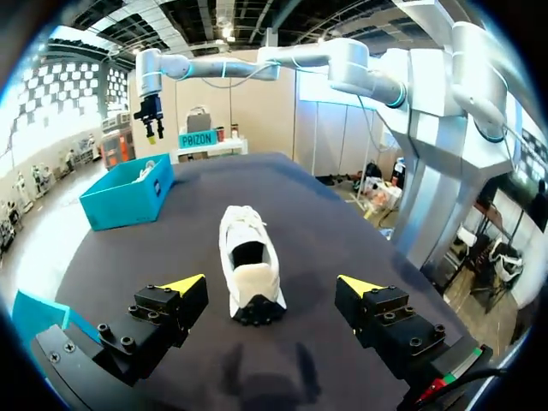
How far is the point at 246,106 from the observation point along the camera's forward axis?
2027 millimetres

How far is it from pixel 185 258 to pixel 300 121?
231.5cm

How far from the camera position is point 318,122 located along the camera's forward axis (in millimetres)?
2222

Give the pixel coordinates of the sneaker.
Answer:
[248,261]

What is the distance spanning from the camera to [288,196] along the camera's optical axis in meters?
0.638

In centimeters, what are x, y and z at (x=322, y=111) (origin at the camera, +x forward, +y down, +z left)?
(214.4, -133.3, -67.5)

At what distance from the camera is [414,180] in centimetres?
58.4

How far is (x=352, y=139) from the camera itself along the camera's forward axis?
2427mm

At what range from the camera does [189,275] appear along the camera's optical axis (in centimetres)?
33.1

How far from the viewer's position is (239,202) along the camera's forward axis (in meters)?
0.596

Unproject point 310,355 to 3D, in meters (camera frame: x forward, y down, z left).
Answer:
(0.202, 0.219, -0.056)

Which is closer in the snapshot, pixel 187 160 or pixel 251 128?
pixel 187 160

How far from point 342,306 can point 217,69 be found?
2.645ft

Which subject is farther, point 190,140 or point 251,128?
point 251,128

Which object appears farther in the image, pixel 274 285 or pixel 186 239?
pixel 186 239

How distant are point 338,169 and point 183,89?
2.572 m

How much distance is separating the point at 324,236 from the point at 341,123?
240.4cm

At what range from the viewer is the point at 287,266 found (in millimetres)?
367
